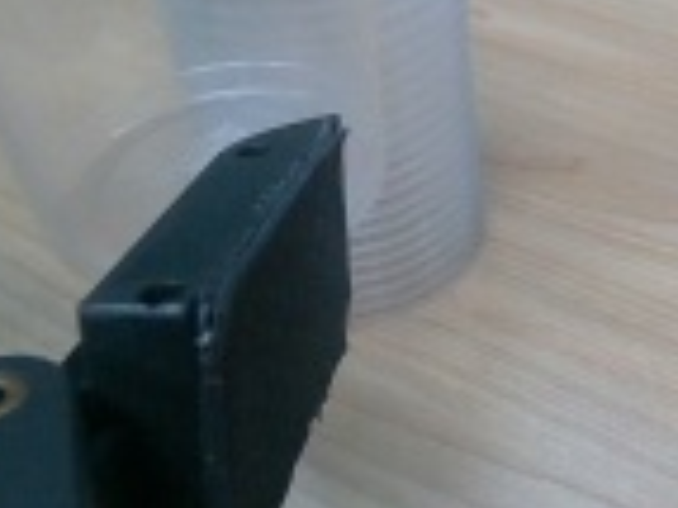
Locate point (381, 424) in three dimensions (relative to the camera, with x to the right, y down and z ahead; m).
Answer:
(0.011, 0.039, 0.247)

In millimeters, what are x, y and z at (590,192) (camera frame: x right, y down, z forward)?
(73, -18, 294)

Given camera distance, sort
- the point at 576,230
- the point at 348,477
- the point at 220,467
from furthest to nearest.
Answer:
the point at 576,230
the point at 348,477
the point at 220,467

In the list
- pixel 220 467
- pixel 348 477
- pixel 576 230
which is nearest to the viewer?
pixel 220 467

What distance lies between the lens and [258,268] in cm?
8.2

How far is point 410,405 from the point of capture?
0.817 ft

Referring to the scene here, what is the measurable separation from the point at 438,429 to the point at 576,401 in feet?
0.107

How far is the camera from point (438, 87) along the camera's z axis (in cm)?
23.7

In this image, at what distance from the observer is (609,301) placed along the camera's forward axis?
262 mm

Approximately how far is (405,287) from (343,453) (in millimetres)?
47

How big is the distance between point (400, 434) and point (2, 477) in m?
0.183

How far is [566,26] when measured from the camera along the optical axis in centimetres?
36.2

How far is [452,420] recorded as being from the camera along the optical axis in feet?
0.803

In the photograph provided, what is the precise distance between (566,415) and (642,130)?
112mm

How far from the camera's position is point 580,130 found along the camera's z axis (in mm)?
316

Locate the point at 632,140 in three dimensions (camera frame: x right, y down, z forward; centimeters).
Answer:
(9.1, -3.5, 30.8)

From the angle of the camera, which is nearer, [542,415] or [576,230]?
[542,415]

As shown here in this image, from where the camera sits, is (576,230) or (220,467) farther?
(576,230)

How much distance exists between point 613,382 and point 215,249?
0.181 metres

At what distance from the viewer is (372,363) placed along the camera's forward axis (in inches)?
10.26

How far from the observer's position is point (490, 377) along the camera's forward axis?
0.251m

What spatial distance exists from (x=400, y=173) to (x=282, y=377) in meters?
0.160

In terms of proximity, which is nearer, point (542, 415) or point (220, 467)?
point (220, 467)
